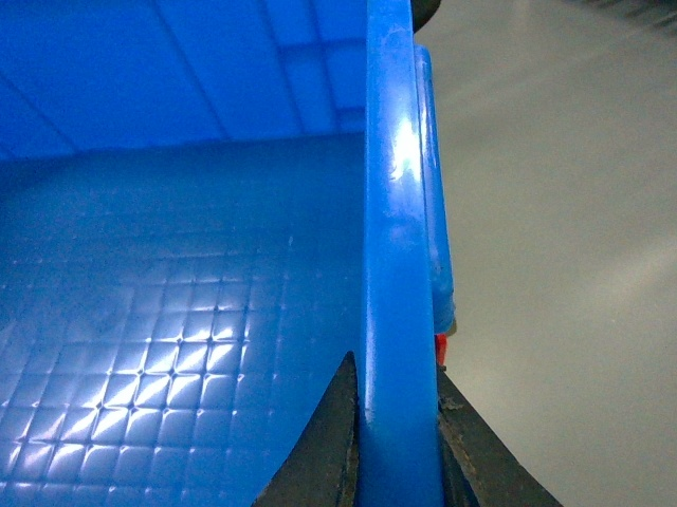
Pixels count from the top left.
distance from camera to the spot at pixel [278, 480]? 6.5 centimeters
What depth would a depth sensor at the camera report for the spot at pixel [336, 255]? 28.3 centimeters
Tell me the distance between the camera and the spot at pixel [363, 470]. 7.6 centimeters
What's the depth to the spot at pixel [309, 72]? 27.6 centimeters
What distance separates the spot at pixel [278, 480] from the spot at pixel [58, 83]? 33.8 centimeters
